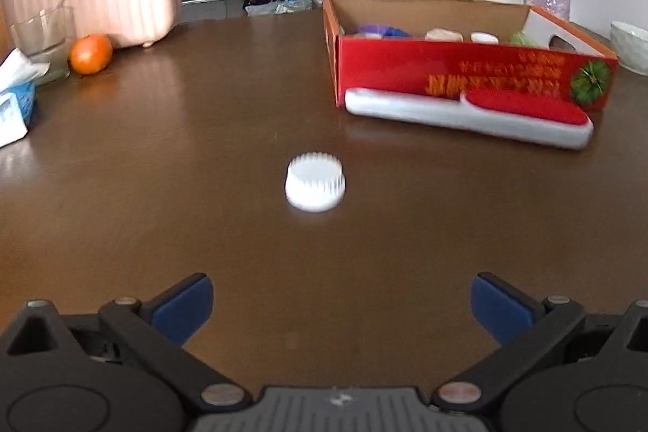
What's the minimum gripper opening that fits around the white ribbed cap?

41 millimeters.

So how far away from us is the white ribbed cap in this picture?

262 millimeters.

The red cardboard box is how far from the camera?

366 millimeters.

